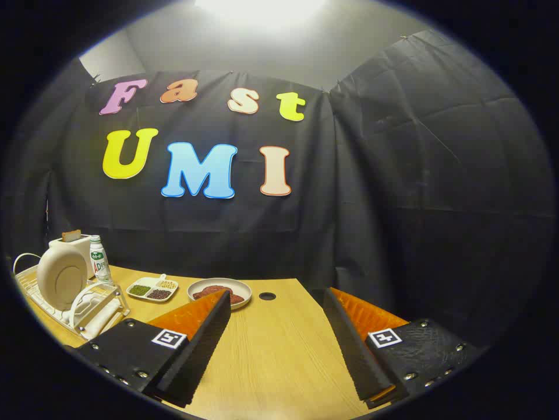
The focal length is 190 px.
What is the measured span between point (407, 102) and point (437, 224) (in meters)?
0.58

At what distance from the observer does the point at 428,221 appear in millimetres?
511

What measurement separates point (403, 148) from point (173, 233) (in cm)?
107.8

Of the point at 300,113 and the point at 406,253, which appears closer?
the point at 406,253

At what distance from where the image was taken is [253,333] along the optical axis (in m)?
0.32

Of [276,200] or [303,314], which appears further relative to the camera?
[276,200]

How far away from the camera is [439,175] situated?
46.3 cm

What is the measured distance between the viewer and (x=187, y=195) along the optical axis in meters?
0.82

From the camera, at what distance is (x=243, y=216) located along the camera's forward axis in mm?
895

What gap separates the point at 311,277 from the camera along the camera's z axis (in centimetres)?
93.7

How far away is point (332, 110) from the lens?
1.12m

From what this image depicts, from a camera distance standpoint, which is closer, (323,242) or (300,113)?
(323,242)

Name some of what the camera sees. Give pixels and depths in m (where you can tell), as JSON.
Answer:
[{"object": "white wire dish rack", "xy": [78, 303]}, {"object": "shallow dish", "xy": [238, 290], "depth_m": 0.511}, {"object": "bottle", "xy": [99, 261]}, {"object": "plate", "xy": [62, 276]}, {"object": "white toaster", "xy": [72, 240]}, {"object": "table", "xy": [276, 362]}]

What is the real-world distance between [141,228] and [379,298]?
1.15 m

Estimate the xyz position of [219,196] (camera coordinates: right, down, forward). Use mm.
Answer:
(-286, -73, 874)

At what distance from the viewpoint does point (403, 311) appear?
0.53 m

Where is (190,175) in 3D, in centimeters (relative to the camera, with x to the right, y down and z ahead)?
(-42.6, -19.5, 83.7)

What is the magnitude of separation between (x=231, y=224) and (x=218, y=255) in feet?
0.60
